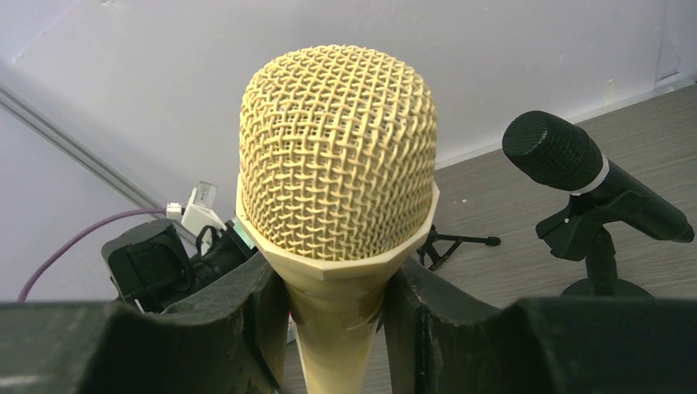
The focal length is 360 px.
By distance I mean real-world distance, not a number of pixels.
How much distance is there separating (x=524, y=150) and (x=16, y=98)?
38.84 inches

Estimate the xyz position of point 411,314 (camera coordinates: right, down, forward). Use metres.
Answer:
(0.015, 0.025, 0.080)

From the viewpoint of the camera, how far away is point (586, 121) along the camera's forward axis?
2.039ft

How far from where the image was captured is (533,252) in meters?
0.52

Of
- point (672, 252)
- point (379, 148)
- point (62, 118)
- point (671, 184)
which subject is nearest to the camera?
point (379, 148)

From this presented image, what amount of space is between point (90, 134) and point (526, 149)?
923mm

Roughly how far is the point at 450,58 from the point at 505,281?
1.243 feet

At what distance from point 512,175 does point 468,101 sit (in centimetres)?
15.9

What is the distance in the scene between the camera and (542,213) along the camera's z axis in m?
0.55

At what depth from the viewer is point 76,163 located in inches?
32.77

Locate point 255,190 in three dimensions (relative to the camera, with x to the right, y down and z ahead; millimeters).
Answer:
(-20, -2, 80)

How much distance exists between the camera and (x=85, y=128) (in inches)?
31.55

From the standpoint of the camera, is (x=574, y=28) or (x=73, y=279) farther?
(x=73, y=279)

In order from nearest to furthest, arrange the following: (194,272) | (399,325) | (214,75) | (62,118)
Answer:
(399,325) < (194,272) < (214,75) < (62,118)

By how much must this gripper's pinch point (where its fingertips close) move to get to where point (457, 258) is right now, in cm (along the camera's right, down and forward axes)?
(18.8, 7.6, 43.1)

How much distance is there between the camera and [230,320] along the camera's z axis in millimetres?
66

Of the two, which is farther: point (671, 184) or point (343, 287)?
point (671, 184)

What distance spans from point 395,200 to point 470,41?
607 mm

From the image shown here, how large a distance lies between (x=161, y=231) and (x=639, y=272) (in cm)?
55.5

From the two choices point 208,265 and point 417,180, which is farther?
point 208,265

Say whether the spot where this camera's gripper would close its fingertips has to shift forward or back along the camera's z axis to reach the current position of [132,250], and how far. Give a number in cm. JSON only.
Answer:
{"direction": "forward", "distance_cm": 18.2}

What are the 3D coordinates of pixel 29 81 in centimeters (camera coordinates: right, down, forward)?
(-65.0, -24.8, 72.6)

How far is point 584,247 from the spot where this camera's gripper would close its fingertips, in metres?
0.25

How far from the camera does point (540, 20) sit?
1.817ft

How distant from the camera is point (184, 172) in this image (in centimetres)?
87.7

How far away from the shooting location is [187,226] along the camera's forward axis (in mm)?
444

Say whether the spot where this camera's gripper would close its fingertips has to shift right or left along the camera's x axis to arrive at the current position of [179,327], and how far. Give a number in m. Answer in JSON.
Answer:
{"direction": "left", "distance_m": 0.018}
